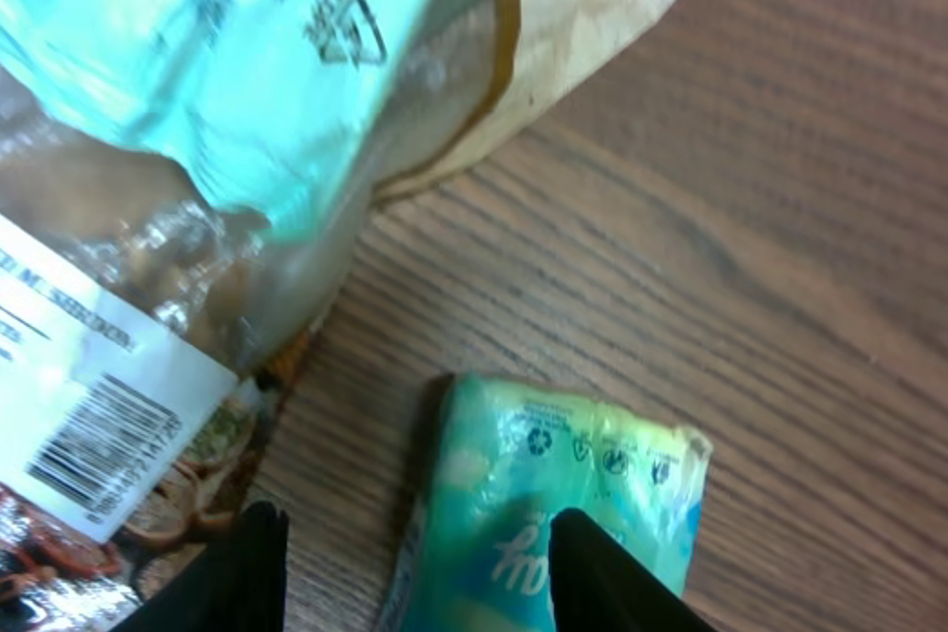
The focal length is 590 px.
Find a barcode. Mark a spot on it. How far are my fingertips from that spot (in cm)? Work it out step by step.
Where the fingertips would meet: at (433, 536), depth ~ 9.5 cm
Barcode: at (95, 460), depth ~ 9.7 cm
Forward = object depth - fingertip depth = 9.7 - 9.5 = 0.2 cm
Right of the fingertips ~ -5.6 cm
Down from the fingertips ~ -1.2 cm
Distance = sqrt(forward**2 + right**2 + down**2) = sqrt(0.2**2 + (-5.6)**2 + (-1.2)**2) = 5.7 cm
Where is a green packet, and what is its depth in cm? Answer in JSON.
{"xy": [545, 451], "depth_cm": 11.3}
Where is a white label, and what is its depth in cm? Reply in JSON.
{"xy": [29, 367], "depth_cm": 9.1}
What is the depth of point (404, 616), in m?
0.118
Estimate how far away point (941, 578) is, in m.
0.139
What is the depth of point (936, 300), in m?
0.146
